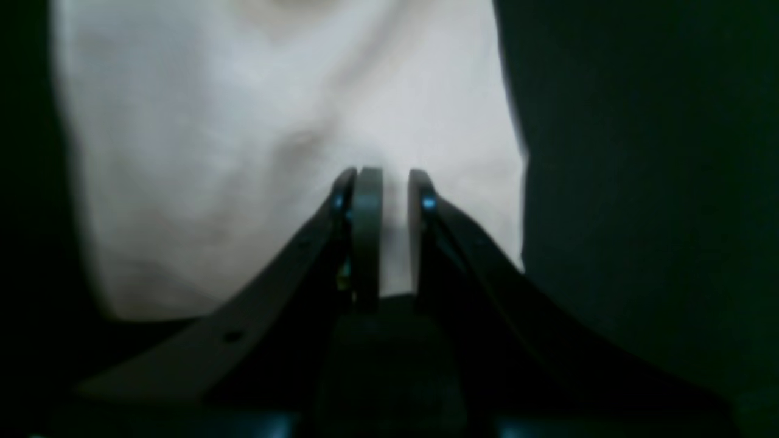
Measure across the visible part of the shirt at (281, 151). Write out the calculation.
Actual size ≈ 23.0 cm
Opposite edges: (70, 161), (520, 140)
Size in pixels = √((520 − 70)² + (161 − 140)²) = 450 px
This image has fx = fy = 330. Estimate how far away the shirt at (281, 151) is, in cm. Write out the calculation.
Depth = focal length × actual size ÷ size in pixels = 330 × 23.0 ÷ 450 = 16.9 cm
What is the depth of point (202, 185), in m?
0.170
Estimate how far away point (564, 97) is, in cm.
15.3
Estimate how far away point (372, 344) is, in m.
0.176
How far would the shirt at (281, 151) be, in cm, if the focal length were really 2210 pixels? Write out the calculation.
Depth = focal length × actual size ÷ size in pixels = 2210 × 23.0 ÷ 450 = 113.0 cm
